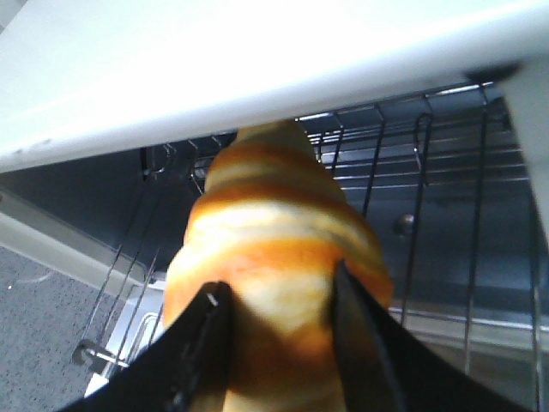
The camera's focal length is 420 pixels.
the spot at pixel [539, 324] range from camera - 6.4 in.
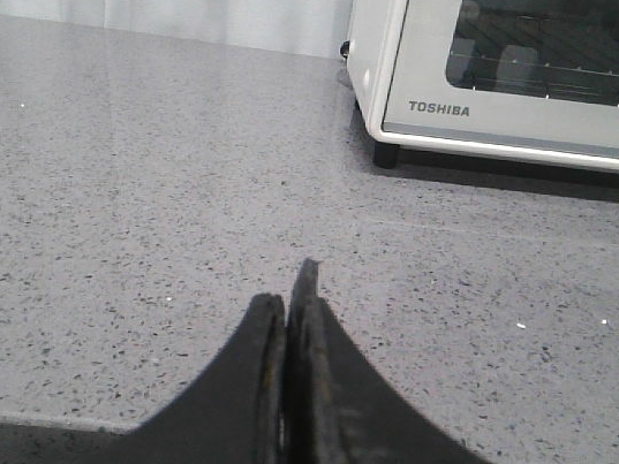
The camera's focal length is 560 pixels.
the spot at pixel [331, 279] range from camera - 10.9 in.
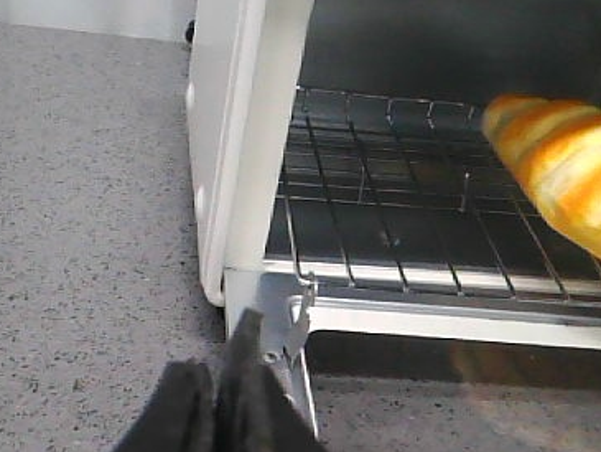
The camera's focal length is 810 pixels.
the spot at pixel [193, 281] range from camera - 17.0 in.
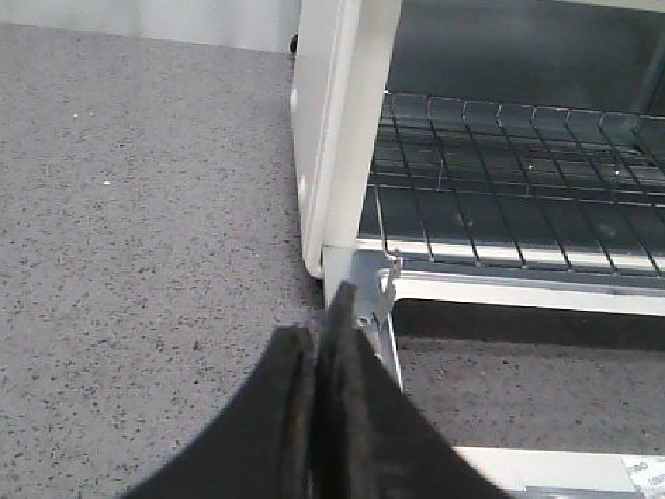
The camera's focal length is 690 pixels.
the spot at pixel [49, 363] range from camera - 13.4 in.
